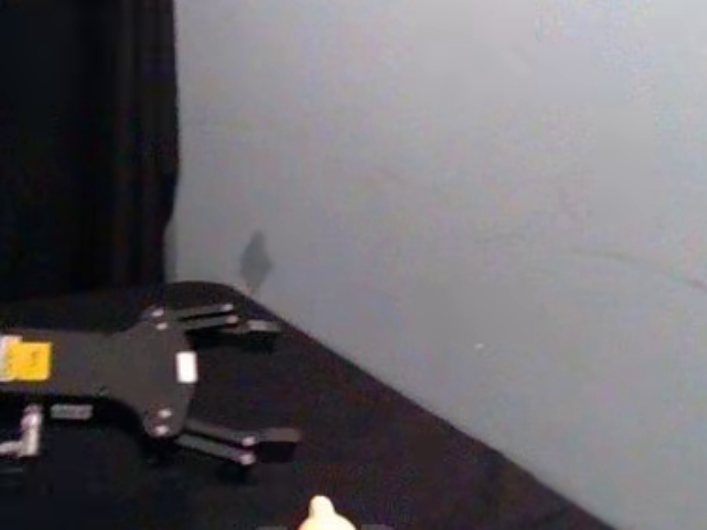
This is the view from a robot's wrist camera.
1. Estimate the camera's range to the spot at pixel 677,506. In m, please. No need to be exact.
0.47
2. Quick one: depth of the spot at pixel 205,36? In m, please. No need to be exact.
0.87
3. I'd like the distance from the camera to the spot at pixel 491,200. In m, please. No need to be exact.
0.57
4. Which is farther from the spot the photo was taken from, the spot at pixel 51,217 or the spot at pixel 98,327?
spot at pixel 51,217
5. Camera-to-spot at pixel 113,109 range? In m, please. No need to be exact.
0.92
6. Determine the distance from the spot at pixel 491,200 to the spot at pixel 51,217. In m, please. No need to be exact.
0.62
